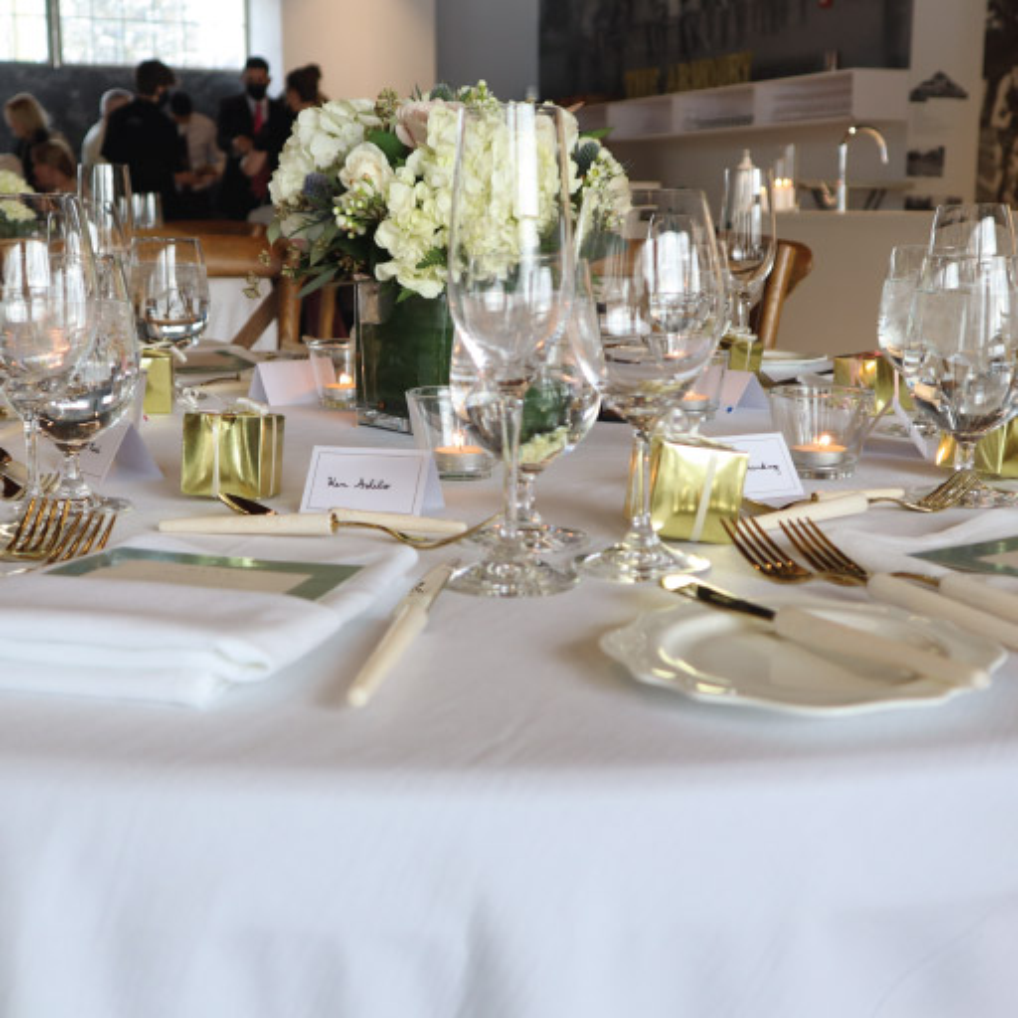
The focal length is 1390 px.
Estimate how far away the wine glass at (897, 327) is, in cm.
158.9
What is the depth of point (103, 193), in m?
2.736
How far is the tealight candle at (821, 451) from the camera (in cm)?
140.8
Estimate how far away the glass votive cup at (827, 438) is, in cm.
141.6
